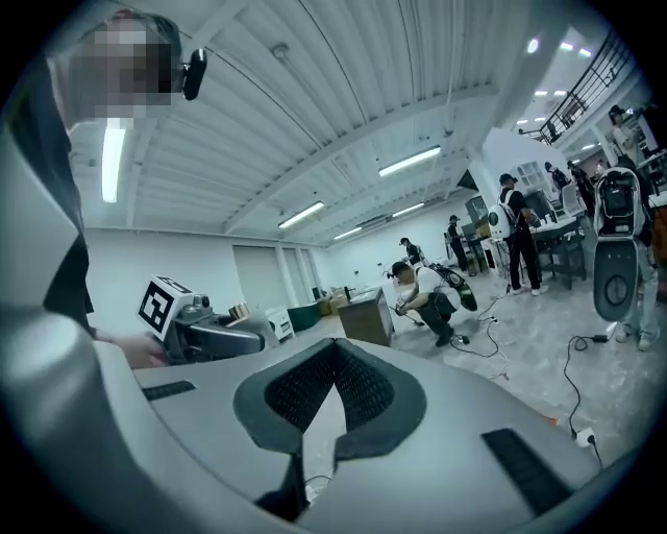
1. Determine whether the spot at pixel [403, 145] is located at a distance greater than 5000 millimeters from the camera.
No.
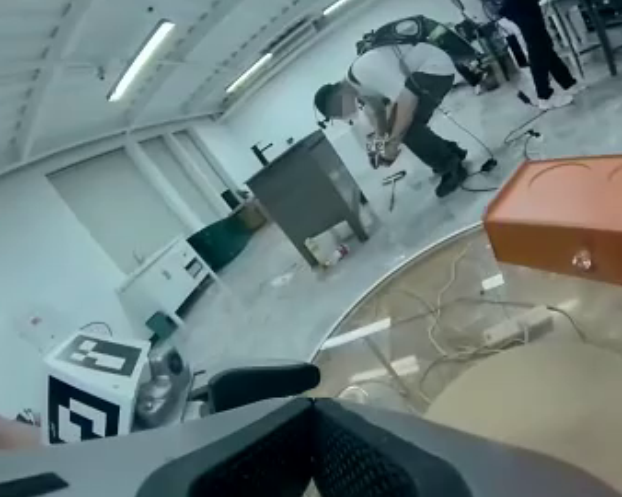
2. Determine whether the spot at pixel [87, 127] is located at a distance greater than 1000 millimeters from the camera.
Yes.
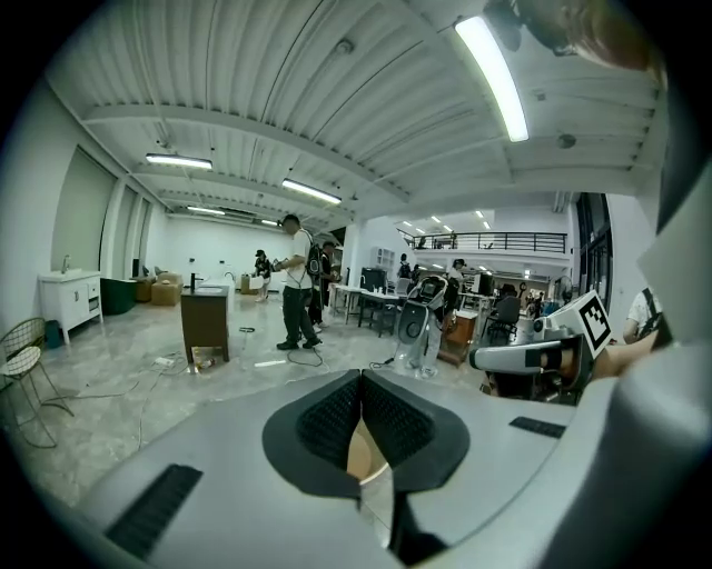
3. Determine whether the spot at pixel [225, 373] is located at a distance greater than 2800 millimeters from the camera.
No.
